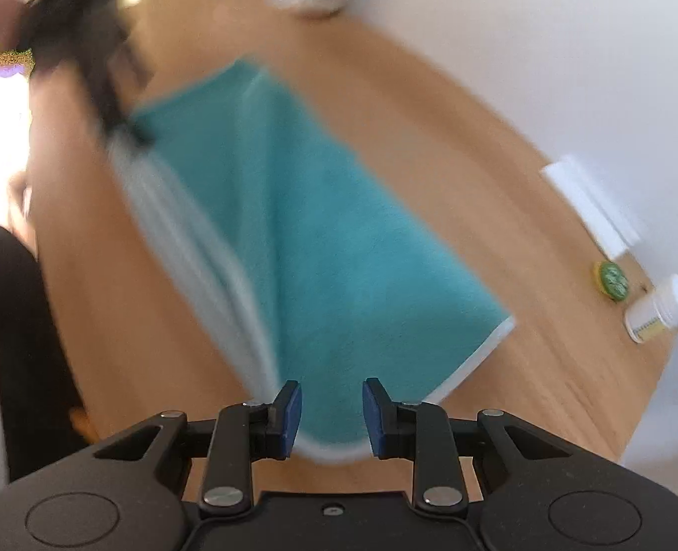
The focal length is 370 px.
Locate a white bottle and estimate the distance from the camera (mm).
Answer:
(658, 310), 219 mm

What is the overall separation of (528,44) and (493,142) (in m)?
0.121

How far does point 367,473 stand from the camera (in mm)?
190

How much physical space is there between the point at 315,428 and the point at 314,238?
0.124 metres

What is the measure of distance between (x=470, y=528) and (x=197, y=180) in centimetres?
27.1

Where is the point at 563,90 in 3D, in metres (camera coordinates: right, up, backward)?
(0.224, 0.193, -0.291)

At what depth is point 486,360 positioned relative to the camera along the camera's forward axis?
230 mm

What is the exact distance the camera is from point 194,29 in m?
0.402

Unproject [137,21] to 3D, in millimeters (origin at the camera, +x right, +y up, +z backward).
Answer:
(-332, 432, -440)

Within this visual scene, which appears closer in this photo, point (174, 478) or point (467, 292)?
point (174, 478)

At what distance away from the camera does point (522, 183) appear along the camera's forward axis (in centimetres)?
32.0

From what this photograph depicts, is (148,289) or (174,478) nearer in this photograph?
(174,478)

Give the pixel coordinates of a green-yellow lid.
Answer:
(611, 280)

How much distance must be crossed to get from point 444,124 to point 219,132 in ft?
0.710

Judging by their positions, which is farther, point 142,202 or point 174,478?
point 142,202

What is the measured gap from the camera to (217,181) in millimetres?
259

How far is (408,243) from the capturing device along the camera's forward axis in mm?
251

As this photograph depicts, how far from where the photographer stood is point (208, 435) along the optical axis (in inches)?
3.25

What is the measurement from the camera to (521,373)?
227 mm
